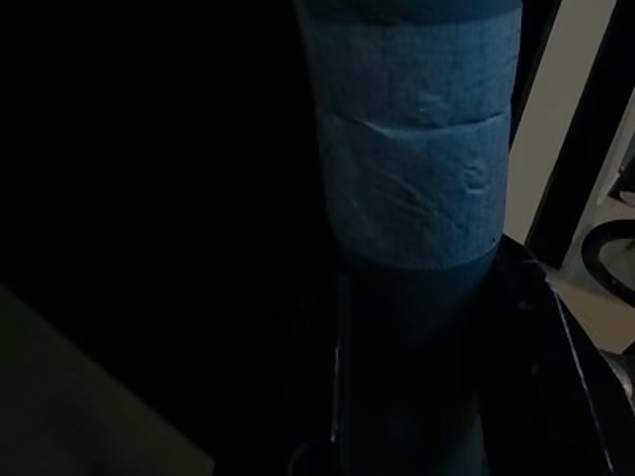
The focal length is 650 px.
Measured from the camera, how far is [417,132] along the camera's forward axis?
0.07 m

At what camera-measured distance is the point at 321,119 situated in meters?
0.08

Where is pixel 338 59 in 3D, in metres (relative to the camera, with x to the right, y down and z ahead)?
(0.003, -0.021, 0.072)

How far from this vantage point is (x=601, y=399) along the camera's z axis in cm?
6.8

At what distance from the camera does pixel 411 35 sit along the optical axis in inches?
2.64

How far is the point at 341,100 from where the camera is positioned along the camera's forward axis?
74 mm

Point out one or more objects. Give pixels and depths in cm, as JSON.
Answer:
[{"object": "taped grip", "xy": [409, 155], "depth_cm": 7.3}]

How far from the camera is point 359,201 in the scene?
0.08 m

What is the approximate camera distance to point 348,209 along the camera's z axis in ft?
0.27

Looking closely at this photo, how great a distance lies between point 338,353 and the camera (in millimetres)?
73

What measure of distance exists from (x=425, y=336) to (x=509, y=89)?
3.4cm

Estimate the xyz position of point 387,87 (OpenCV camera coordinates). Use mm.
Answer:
(8, -17, 70)
